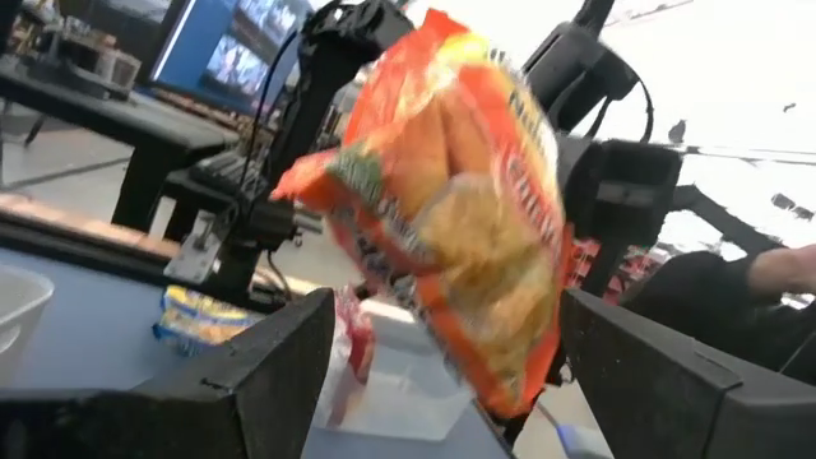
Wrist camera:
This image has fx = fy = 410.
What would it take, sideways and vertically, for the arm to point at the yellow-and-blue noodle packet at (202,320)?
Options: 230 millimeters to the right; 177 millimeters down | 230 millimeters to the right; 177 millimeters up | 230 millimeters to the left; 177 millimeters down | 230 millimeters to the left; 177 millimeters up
230 millimeters to the left; 177 millimeters down
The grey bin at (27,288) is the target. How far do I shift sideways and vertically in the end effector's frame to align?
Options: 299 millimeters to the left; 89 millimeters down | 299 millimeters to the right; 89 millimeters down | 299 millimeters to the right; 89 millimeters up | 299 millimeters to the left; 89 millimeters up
299 millimeters to the left; 89 millimeters down
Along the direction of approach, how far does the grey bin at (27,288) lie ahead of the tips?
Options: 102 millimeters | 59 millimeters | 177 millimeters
177 millimeters
